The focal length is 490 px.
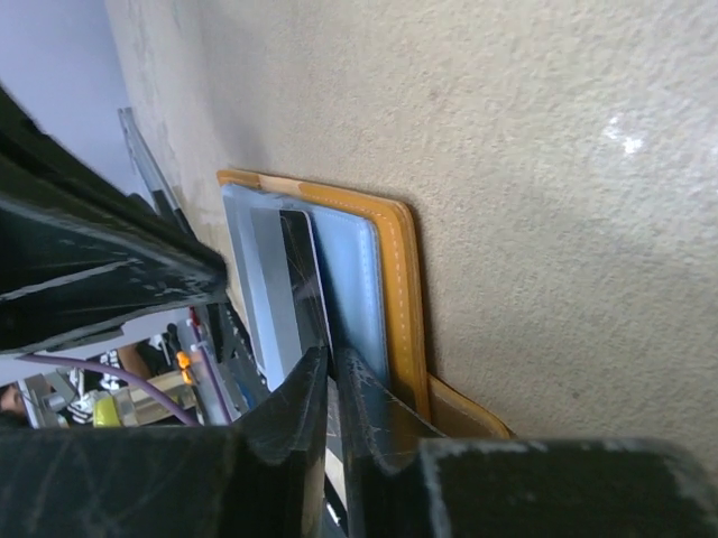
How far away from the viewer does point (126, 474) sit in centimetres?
3.0

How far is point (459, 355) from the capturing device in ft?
0.345

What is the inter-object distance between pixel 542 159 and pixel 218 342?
0.364 meters

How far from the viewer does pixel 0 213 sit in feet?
0.467

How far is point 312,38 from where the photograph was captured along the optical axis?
122 mm

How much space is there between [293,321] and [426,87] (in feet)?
0.345

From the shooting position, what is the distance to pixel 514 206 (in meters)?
0.079

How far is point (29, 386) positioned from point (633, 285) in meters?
1.397

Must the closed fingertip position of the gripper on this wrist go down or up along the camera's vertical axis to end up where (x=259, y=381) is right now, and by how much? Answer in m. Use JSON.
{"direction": "down", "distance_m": 0.046}

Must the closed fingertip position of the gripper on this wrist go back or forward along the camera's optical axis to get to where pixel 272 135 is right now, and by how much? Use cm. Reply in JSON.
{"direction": "forward", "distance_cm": 2.0}

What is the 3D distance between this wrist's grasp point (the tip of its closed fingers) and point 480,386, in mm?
56

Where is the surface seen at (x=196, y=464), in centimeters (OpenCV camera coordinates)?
(-1.1, 1.3, 3.1)

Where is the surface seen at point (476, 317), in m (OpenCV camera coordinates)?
(0.023, 0.010, 0.096)

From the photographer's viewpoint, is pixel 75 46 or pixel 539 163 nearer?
pixel 539 163

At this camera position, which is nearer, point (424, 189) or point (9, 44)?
point (424, 189)

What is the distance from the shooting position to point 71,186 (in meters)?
0.152

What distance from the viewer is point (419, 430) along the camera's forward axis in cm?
8.0

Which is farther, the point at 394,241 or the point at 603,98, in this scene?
the point at 394,241

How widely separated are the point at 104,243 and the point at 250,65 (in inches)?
3.07

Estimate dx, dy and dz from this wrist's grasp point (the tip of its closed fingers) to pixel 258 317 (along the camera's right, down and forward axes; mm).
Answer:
(-38, -6, 70)

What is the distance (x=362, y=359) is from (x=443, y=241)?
0.043 m

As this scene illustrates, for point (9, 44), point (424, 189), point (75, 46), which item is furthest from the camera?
point (75, 46)

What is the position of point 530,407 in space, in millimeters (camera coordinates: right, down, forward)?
(31, 25, 90)

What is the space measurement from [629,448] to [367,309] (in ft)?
0.285

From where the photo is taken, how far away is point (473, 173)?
0.279ft

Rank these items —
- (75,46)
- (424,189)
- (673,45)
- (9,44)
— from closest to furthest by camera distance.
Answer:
1. (673,45)
2. (424,189)
3. (9,44)
4. (75,46)

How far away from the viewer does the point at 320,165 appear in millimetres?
140
